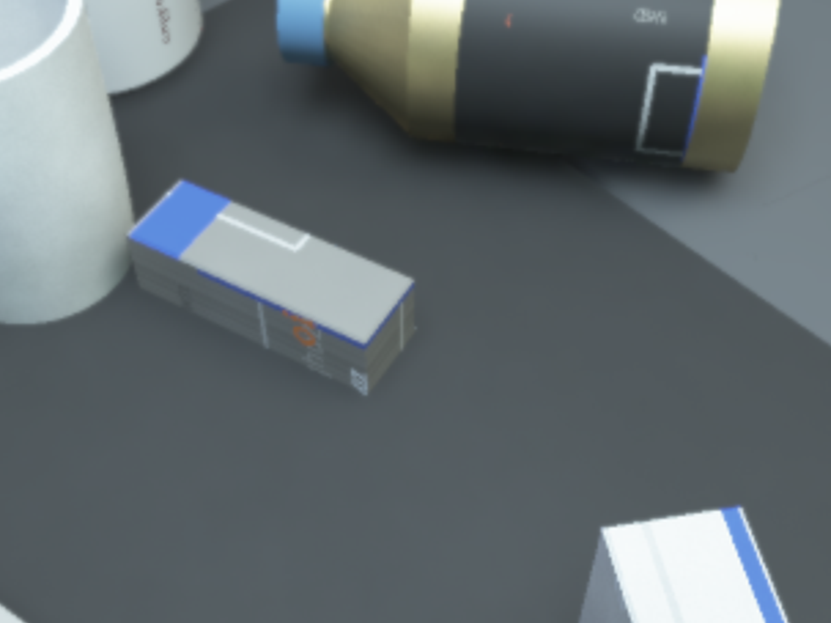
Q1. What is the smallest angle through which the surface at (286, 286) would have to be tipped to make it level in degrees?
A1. 1

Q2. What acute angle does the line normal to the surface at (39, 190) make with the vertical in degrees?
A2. 89

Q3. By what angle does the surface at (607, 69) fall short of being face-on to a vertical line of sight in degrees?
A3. 67

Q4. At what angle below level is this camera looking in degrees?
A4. 49

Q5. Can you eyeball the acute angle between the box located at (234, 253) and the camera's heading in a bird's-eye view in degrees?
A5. 60

